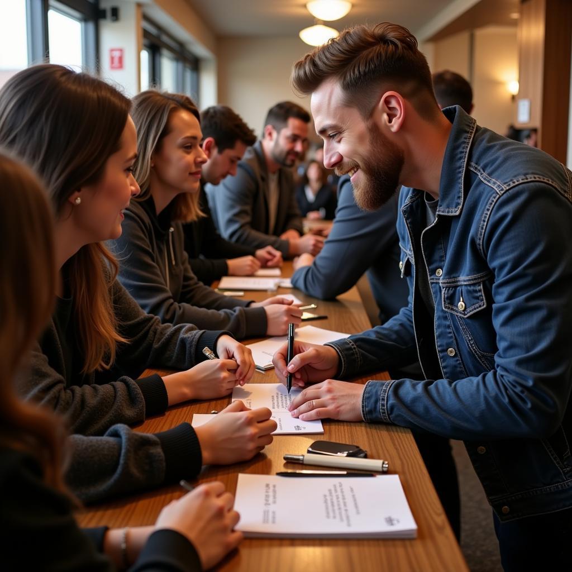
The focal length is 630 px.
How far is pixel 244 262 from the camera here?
114 inches

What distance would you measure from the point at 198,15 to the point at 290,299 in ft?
21.3

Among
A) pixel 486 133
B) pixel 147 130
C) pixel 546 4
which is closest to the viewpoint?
pixel 486 133

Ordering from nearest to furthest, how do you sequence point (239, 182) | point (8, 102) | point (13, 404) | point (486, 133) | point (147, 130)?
point (13, 404) → point (8, 102) → point (486, 133) → point (147, 130) → point (239, 182)

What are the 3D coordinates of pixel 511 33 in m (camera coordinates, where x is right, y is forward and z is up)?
(3.31, 9.32, 3.71)

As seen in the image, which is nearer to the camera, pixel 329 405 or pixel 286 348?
pixel 329 405

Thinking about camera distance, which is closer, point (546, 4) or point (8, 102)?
point (8, 102)

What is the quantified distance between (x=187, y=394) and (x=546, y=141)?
15.1 ft

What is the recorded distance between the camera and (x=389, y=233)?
2131mm

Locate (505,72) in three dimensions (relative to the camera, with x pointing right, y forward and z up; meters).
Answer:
(3.26, 9.41, 3.16)

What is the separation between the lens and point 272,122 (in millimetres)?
3963

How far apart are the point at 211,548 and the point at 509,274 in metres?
0.68

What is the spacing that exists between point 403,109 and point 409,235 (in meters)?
0.28

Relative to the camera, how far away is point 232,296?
245 centimetres

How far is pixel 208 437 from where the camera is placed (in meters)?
1.03

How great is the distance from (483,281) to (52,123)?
0.84 meters

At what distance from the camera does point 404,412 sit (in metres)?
1.17

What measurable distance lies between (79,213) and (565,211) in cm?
88

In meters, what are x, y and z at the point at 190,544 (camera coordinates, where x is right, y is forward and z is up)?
(-0.11, 0.76, -0.31)

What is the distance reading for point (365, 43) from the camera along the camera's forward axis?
141 cm

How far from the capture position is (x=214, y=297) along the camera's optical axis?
2230 millimetres

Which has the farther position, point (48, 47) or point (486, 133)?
point (48, 47)

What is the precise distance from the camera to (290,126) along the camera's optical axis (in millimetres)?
3861
